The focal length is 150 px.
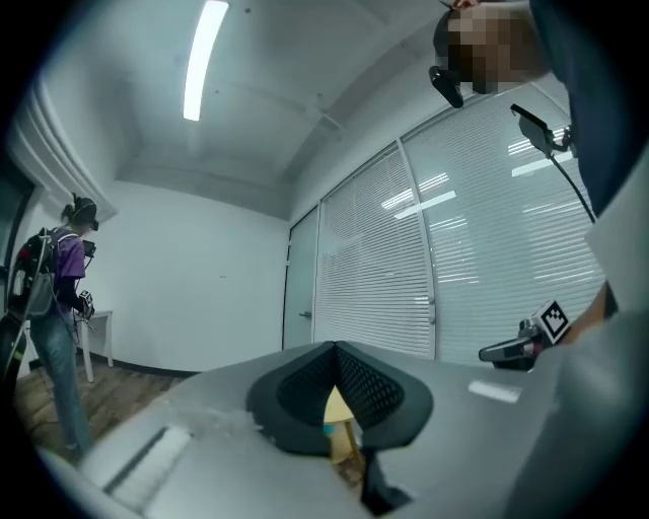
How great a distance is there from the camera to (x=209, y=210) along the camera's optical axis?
70.07 inches

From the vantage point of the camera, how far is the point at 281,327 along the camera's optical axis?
2.096 metres

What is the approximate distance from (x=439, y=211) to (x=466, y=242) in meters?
0.222

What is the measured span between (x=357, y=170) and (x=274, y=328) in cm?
222.4

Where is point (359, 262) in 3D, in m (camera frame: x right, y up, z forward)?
(0.239, -0.011, 1.109)

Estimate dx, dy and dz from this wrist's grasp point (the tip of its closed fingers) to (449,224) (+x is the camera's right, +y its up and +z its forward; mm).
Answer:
(601, 233, 521)

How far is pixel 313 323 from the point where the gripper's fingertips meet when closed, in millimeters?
1436

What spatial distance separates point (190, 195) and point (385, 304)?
2686mm

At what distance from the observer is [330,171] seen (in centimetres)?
164.0

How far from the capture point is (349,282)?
1160 millimetres

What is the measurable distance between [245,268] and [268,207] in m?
1.075

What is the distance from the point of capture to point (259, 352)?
72.55 inches

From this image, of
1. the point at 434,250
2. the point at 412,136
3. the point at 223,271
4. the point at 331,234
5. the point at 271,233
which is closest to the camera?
the point at 434,250

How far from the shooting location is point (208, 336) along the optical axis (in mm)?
1521

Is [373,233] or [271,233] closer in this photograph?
[373,233]

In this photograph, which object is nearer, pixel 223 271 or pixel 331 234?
pixel 331 234

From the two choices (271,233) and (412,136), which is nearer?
(412,136)

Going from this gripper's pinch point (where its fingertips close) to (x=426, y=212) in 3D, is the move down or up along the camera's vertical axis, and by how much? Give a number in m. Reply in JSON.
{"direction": "up", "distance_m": 0.320}

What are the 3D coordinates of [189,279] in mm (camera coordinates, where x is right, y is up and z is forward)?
(-1715, -233, 1517)

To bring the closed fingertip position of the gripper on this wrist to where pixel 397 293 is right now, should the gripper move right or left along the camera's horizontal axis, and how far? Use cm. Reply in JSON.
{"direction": "right", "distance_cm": 39.2}

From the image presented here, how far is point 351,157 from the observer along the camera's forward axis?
1.345m

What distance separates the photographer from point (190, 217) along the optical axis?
5.288 feet

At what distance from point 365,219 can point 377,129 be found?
0.884m

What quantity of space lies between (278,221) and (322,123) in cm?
158.5

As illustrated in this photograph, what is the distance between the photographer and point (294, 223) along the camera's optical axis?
2.275 meters

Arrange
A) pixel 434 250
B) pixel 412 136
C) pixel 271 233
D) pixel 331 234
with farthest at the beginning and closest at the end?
pixel 271 233, pixel 331 234, pixel 412 136, pixel 434 250

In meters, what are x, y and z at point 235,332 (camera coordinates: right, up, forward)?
(-1.200, -0.955, 1.729)
